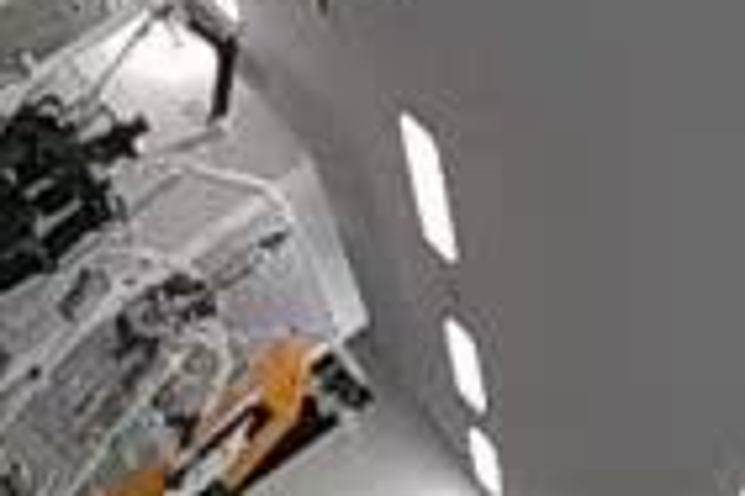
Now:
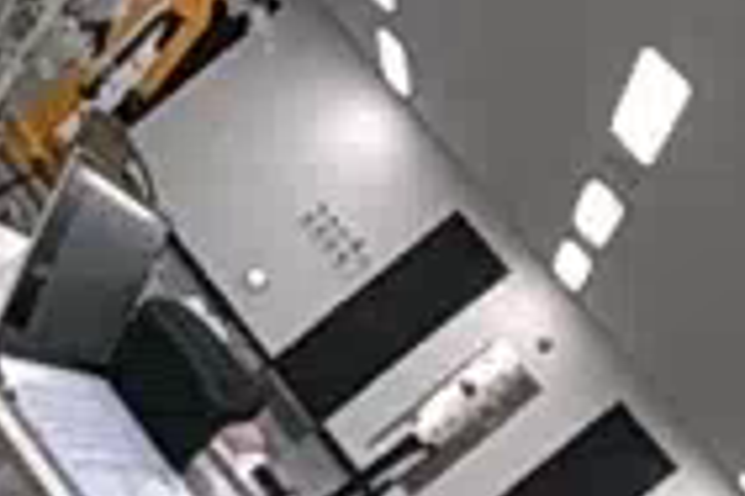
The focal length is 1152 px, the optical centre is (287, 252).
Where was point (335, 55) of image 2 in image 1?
[426, 450]
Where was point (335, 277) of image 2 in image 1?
out of view
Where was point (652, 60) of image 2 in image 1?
out of view
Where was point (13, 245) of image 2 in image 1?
out of view
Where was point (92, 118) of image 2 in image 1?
out of view
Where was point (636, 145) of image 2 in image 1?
out of view
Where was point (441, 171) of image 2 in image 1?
out of view
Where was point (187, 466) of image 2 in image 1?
out of view
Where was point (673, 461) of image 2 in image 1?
out of view
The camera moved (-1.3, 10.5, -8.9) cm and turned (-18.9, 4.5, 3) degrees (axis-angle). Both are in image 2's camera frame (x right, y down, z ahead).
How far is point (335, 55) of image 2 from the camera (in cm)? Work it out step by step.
In image 1: (426, 450)
Lens distortion: small
Without the rotation = (426, 450) rotated by (18.9, -4.5, -3) degrees = (334, 61)
Shift in y = 61 - 55 = 6 px, too small to triangulate
Depth ≈ 872.3 cm
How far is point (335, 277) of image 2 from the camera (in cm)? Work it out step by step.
In image 1: out of view, so can't triangulate
Depth ≈ 873.0 cm
